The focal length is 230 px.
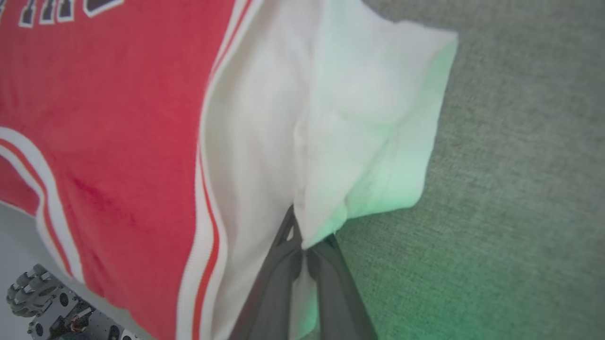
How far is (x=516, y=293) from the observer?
2.74 inches

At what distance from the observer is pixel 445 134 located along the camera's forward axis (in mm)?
73

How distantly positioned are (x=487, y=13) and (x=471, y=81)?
2.1 cm

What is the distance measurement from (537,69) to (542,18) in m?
0.016

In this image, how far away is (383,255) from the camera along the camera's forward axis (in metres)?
0.081

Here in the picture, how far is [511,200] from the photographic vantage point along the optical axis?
0.225ft

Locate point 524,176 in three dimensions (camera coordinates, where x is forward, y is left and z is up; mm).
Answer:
(68, -66, -2)

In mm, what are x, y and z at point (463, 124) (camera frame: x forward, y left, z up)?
(71, -49, 14)

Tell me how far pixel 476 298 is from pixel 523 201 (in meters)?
0.033

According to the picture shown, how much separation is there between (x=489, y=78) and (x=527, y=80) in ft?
0.034

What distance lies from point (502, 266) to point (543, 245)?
1.3cm

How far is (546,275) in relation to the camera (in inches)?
2.66

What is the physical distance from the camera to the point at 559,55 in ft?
0.211

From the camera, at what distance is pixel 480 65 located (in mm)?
69

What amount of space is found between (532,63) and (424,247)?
0.064m

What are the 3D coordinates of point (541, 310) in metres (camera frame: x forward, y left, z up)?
(0.068, -0.074, -0.043)

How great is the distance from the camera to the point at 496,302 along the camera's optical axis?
0.071 m

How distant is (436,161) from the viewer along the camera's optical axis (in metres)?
0.074
